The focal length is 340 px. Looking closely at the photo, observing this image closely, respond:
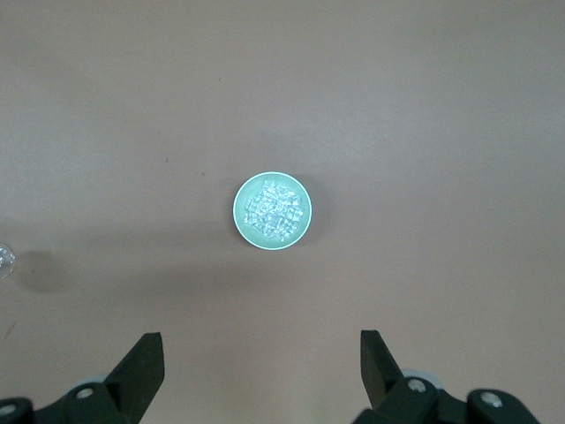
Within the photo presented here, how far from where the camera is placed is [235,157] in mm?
627

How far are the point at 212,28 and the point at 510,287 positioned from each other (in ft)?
2.42

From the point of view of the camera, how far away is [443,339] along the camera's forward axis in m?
0.67

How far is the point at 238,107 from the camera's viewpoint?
24.30 inches

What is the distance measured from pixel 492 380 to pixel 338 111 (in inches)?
24.13

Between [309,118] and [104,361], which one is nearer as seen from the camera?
[309,118]

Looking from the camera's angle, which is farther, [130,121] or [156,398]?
[156,398]

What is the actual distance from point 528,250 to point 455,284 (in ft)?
0.50

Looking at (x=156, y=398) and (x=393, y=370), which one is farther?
(x=156, y=398)

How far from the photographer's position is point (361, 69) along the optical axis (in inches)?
24.02

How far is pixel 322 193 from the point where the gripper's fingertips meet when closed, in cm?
48.8

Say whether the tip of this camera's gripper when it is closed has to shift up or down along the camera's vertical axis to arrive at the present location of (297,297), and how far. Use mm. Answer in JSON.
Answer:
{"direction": "down", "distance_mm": 101}

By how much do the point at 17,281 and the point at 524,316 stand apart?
0.99 m

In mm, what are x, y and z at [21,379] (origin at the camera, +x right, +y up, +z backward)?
(-523, -330, -675)

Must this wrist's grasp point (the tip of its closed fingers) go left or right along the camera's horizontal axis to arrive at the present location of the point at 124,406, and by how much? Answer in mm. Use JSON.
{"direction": "left", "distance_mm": 44}

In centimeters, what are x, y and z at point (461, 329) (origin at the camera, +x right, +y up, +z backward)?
(34.8, -22.9, -66.7)

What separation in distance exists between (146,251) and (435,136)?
22.87 inches

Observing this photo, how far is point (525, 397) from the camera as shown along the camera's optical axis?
2.245ft

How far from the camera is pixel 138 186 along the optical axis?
0.63 meters

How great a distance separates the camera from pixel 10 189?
63.2cm

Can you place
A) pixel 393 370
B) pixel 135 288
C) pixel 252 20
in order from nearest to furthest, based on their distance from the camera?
1. pixel 393 370
2. pixel 252 20
3. pixel 135 288

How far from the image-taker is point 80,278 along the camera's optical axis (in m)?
0.65

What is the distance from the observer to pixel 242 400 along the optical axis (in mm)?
683

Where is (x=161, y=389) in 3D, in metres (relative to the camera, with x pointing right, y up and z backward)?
(-0.245, -0.352, -0.679)

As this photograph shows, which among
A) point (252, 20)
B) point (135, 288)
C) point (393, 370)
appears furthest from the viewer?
point (135, 288)

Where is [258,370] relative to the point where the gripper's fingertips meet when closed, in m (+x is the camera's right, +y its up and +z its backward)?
(-0.041, -0.252, -0.511)

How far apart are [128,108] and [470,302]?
0.74 metres
